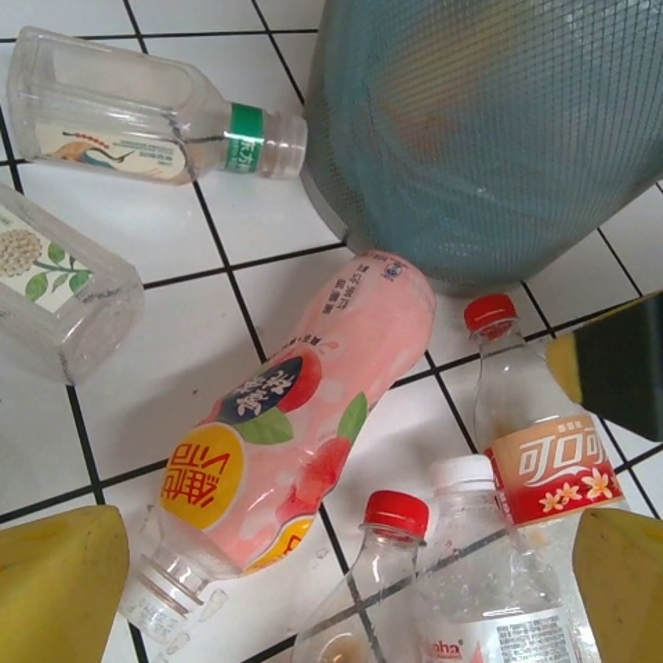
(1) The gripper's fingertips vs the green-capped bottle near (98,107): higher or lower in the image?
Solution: lower
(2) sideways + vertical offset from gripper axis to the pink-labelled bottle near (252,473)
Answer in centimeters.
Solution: left 3.8cm and down 7.5cm
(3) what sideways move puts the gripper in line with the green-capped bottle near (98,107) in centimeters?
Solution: left 13.2cm
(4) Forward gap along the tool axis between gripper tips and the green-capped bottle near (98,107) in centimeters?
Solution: about 24.0cm
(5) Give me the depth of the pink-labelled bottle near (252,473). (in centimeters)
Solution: about 21.9cm
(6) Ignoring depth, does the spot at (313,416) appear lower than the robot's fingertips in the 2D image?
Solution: no
